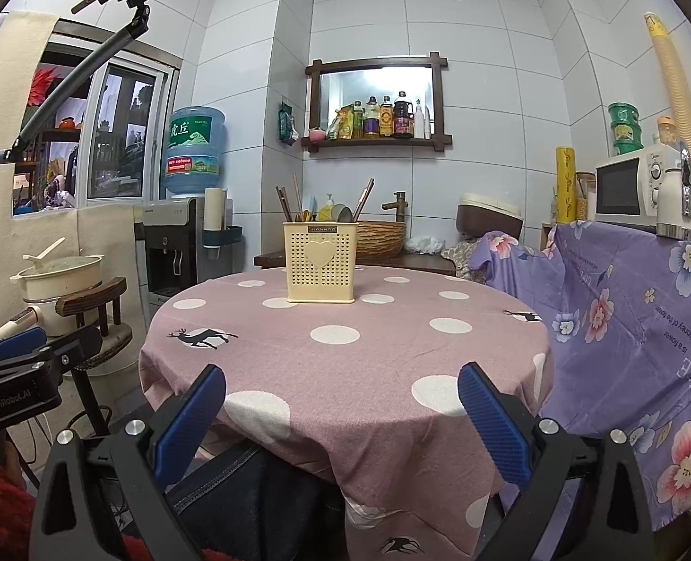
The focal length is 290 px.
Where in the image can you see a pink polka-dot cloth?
[341, 351]

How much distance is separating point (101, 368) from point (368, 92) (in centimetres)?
182.3

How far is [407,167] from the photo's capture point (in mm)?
1344

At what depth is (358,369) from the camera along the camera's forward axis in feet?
1.029

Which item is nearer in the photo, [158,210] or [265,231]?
[158,210]

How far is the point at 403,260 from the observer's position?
1.106m

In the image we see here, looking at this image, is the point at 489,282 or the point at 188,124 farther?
the point at 188,124

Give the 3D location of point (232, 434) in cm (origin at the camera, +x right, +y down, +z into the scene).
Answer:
(-12.3, 16.8, 26.8)

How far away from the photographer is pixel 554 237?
996 millimetres

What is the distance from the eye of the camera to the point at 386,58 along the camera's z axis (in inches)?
46.89

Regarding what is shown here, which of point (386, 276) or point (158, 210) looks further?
point (158, 210)

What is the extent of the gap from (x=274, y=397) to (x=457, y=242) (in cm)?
129.1

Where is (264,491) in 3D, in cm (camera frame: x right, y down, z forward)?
(-7.7, 20.4, 21.8)

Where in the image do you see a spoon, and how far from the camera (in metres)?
[341,213], 0.572 metres

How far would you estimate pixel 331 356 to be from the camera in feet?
1.123

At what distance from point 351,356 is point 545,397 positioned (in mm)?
303

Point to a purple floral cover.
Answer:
(625,318)

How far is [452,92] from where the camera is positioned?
118.2cm

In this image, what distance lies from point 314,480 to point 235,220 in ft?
3.852

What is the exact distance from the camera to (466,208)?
112.0cm
